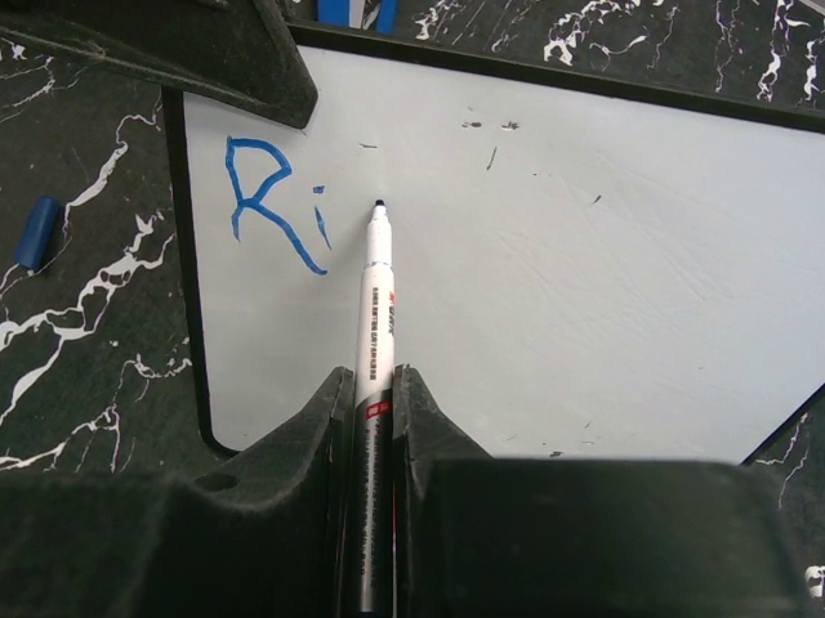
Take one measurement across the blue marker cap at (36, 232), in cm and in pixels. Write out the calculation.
Actual size ≈ 4.1 cm
Edges: (25, 266), (48, 197)
Size in pixels = sqrt((48 - 25)^2 + (266 - 197)^2) = 73 px
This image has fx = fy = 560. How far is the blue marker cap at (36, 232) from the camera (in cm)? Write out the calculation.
Distance = focal length * actual size / size in pixels = 560 * 4.1 / 73 = 31.5 cm
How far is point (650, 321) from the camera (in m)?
0.23
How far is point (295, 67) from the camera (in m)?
0.15
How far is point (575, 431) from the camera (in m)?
0.29
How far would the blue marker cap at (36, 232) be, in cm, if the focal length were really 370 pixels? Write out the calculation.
Distance = focal length * actual size / size in pixels = 370 * 4.1 / 73 = 20.8 cm
